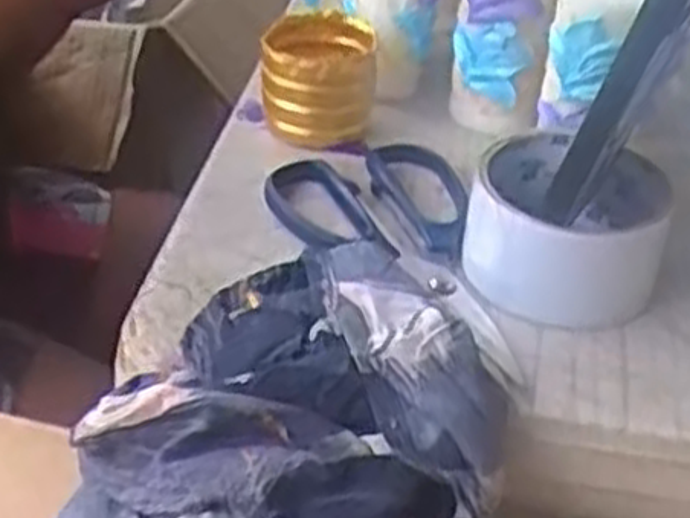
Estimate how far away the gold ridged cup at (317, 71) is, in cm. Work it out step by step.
Opposite edges: (317, 10), (317, 150)
Real size ≈ 7.1 cm
Apparent size = 150 − 10 = 140 px
Focal length ≈ 1120 px
Distance = focal length × real size ÷ apparent size = 1120 × 7.1 ÷ 140 = 56.8 cm
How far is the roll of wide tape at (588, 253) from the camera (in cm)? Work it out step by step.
Opposite edges: (464, 228), (670, 228)
Real size ≈ 8.8 cm
Apparent size = 670 − 464 = 206 px
Distance = focal length × real size ÷ apparent size = 1120 × 8.8 ÷ 206 = 47.8 cm
